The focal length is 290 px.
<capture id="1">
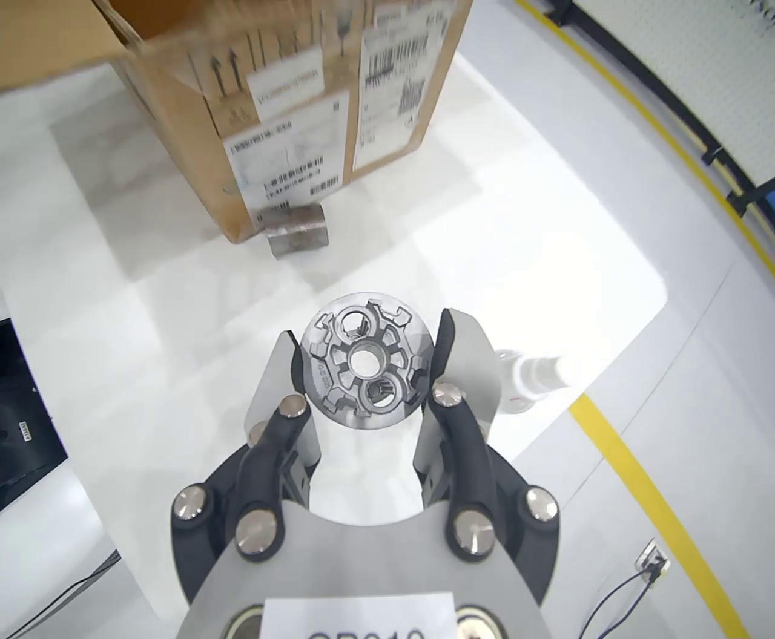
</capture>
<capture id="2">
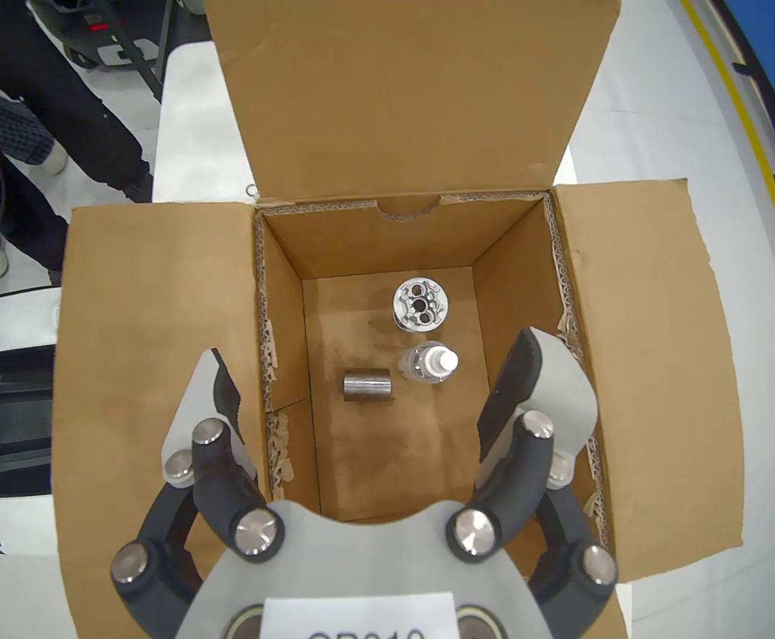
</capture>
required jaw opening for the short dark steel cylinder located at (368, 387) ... 34 mm
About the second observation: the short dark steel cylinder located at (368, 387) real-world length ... 52 mm
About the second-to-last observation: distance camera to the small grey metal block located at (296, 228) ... 246 mm
